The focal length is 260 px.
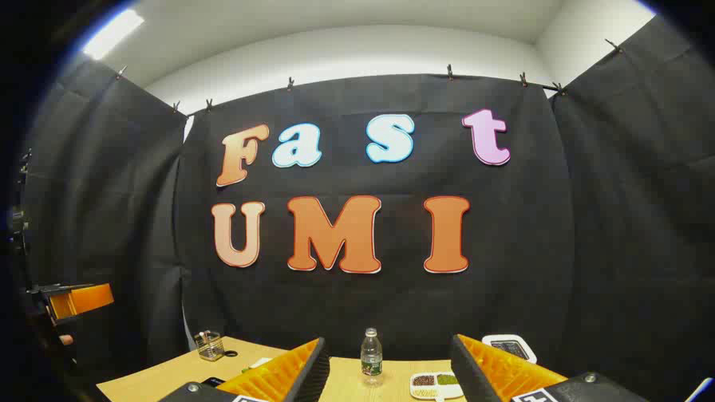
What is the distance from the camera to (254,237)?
38.53 inches

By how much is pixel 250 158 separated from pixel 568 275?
1.468 m

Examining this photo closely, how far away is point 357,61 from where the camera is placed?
126.2cm

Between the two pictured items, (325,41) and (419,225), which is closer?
(419,225)

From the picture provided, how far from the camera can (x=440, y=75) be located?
1.066 meters

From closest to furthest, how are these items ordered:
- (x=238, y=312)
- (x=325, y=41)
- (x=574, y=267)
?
(x=574, y=267) → (x=238, y=312) → (x=325, y=41)

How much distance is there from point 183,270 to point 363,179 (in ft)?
3.134

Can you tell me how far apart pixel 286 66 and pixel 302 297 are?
145.2 centimetres

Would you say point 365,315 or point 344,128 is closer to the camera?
point 365,315

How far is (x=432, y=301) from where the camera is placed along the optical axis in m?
0.813

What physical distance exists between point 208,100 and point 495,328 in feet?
6.495

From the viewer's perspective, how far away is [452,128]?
975mm

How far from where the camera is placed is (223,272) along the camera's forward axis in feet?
3.244

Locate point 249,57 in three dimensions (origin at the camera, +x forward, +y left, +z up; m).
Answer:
(1.416, 0.790, 1.177)

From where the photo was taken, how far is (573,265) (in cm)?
72.0

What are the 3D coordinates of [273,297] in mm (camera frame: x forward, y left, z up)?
(926, 351, -428)

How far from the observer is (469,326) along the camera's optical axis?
2.489 ft
